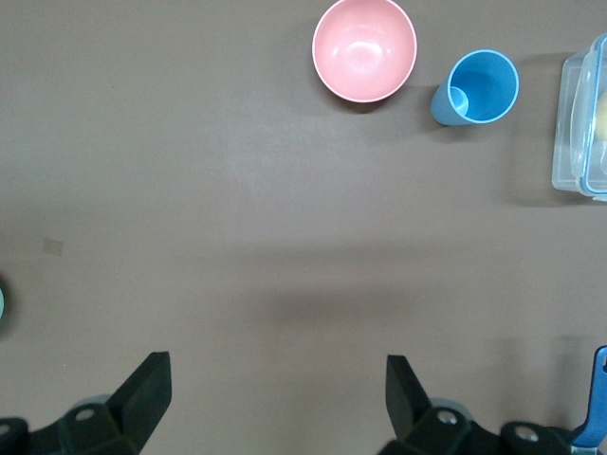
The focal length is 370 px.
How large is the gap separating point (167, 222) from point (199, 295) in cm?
12.3

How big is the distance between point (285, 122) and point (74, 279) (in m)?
0.408

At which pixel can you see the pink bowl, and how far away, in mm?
(365, 49), 512 mm

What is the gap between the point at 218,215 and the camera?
1.820ft

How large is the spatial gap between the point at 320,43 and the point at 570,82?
35.6cm

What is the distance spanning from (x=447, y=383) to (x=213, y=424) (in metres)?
0.383

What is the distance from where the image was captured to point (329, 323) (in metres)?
0.573

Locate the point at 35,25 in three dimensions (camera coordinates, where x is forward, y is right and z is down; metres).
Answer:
(0.526, -0.390, -0.294)

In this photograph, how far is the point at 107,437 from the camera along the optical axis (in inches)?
3.79

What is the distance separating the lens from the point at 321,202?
551 mm

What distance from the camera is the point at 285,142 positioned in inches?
21.31

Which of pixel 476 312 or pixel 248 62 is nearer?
pixel 248 62

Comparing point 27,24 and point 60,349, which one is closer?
point 27,24

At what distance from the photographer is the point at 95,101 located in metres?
0.537

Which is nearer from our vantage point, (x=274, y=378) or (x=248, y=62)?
(x=248, y=62)

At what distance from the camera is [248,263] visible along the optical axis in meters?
0.563

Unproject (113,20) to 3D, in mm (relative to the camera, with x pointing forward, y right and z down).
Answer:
(524, -278, -301)

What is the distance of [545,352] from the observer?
22.59 inches
